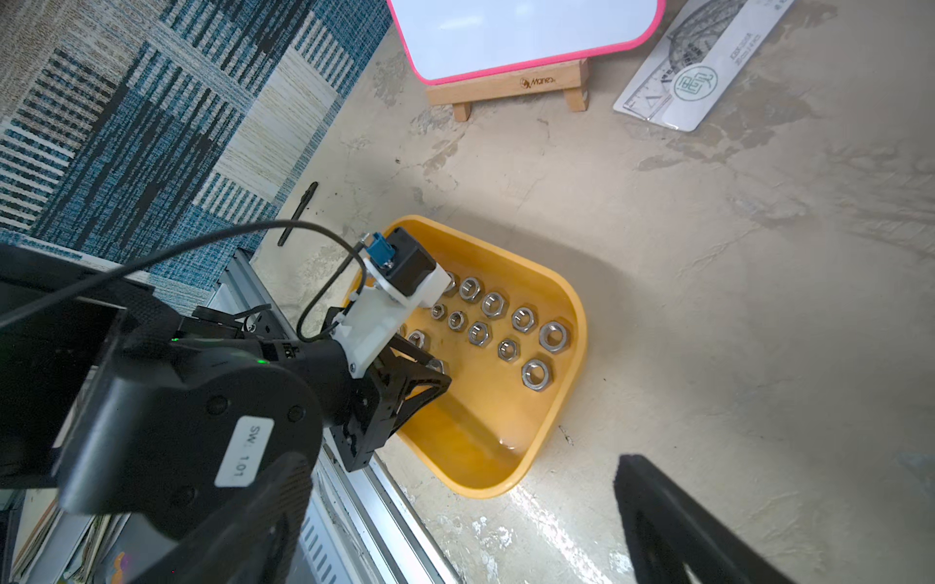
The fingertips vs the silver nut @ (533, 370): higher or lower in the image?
Lower

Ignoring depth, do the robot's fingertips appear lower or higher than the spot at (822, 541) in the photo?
Higher

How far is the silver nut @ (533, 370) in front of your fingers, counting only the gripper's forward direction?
~17.2cm

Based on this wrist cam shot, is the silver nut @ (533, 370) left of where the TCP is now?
No

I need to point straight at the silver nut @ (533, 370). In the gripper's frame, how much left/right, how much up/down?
Right by 6.3cm, then down by 10.4cm

